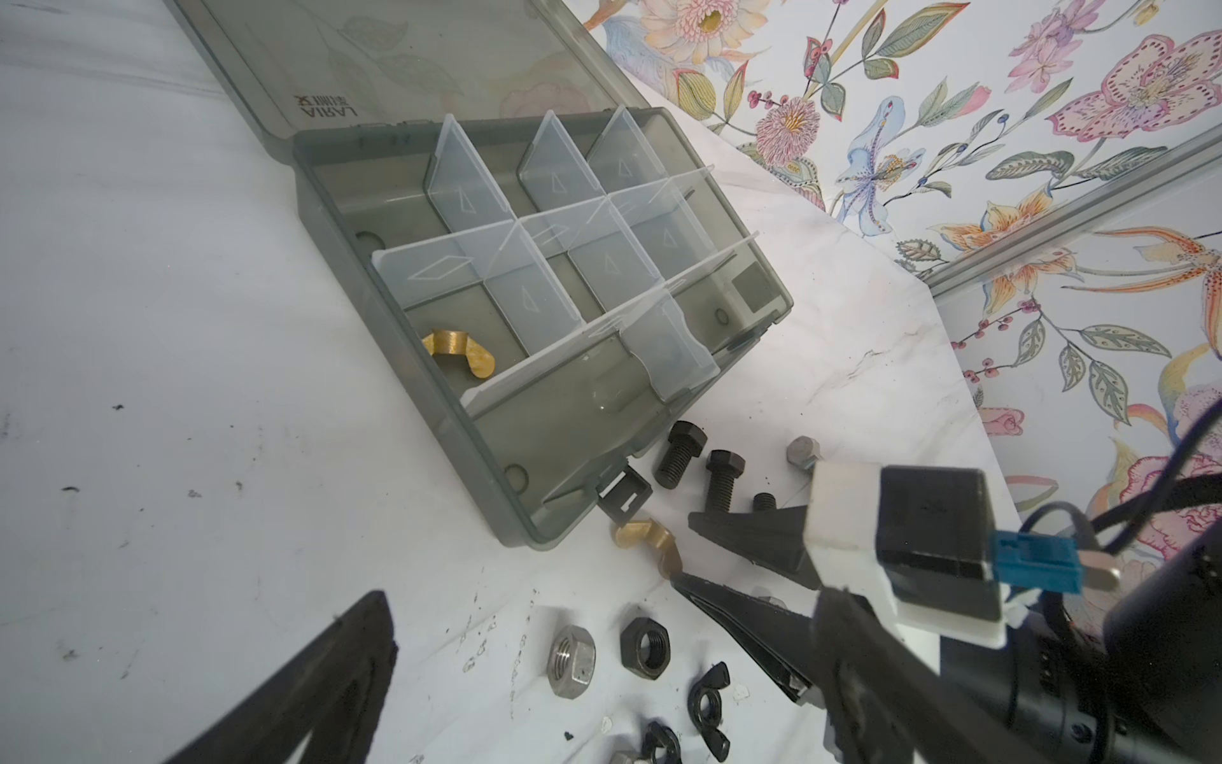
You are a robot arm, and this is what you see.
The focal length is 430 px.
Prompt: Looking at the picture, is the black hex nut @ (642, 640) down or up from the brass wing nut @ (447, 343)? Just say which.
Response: Down

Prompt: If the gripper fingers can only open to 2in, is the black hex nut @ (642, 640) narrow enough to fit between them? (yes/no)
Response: Yes

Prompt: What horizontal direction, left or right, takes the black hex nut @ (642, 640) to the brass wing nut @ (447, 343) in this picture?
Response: Left

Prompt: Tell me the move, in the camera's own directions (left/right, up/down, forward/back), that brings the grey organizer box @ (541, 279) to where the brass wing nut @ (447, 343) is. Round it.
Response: Left: 2in, down: 1in, back: 0in

